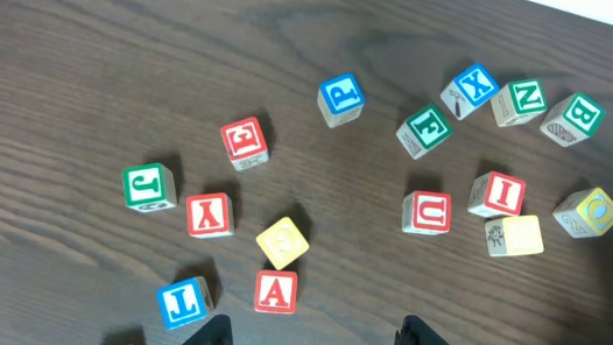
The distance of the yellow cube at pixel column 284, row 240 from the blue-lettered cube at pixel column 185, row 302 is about 8 cm.
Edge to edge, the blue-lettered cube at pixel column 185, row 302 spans 3 cm.
